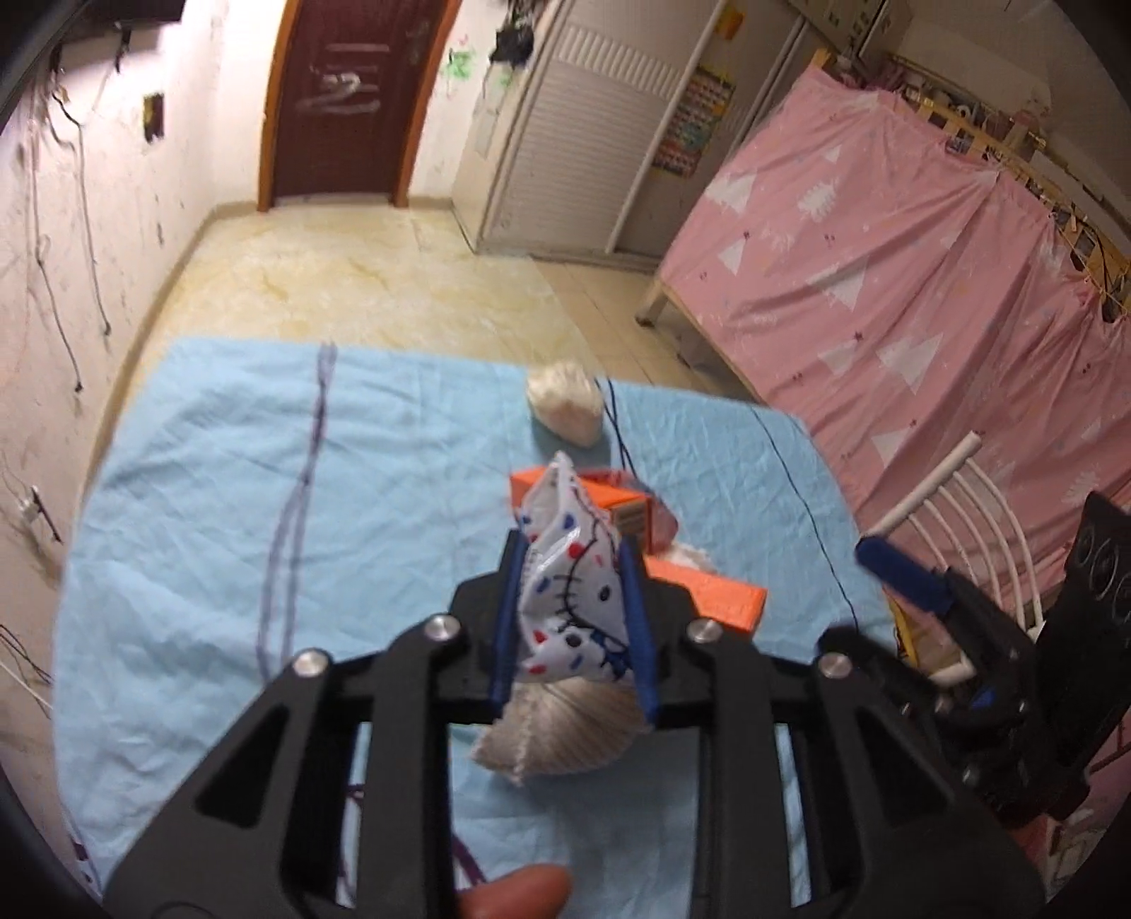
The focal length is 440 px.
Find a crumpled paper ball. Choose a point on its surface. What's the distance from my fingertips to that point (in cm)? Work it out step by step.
Where the fingertips would meet: at (571, 560), depth ~ 13.1 cm
Crumpled paper ball: at (566, 404), depth ~ 25.9 cm
Ahead = object depth - fingertip depth = 25.9 - 13.1 = 12.8 cm
Right of the fingertips ~ -0.3 cm
Down from the fingertips ~ -6.0 cm
Total distance = sqrt(ahead**2 + right**2 + down**2) = sqrt(12.8**2 + (-0.3)**2 + (-6.0)**2) = 14.1 cm
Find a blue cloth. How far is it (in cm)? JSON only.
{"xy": [234, 495], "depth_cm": 17.7}
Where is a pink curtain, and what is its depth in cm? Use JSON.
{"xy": [884, 283], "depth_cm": 110.2}
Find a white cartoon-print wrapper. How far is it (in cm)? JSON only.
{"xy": [571, 587], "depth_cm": 9.8}
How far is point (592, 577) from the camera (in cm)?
10.0
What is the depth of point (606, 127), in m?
1.654
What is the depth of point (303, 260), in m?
1.533
